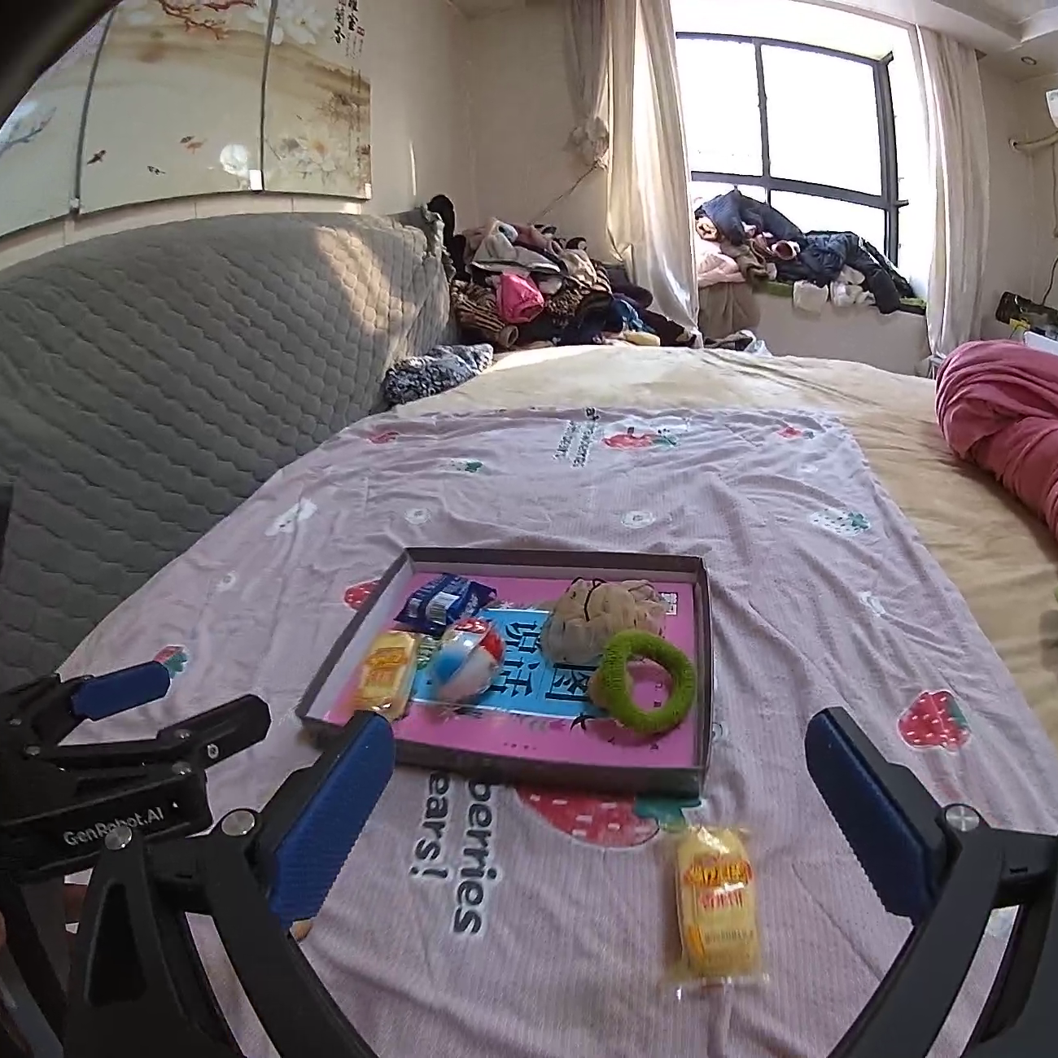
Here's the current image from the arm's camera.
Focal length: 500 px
Suppose a toy car drives from the yellow rice-cake packet at (714, 868) straight to the photo's left side. Does it have to cross the middle of the photo? Answer: yes
Seen from the reverse side of a transparent slide of this photo, which side of the blue snack packet at (447, 596) is the green scrunchie on: left or right? Answer: left
From the camera's perspective, is 'to the right of the blue snack packet at (447, 596)' a wrong description of where the yellow rice-cake packet at (714, 868) is? Answer: no
Would it be a mistake to say the blue snack packet at (447, 596) is farther from the camera than the yellow rice-cake packet at (714, 868)? Answer: no
For the yellow rice-cake packet at (714, 868) and the green scrunchie to be equally far from the camera by moving only the green scrunchie, should the green scrunchie go toward the camera or away from the camera? Answer: toward the camera
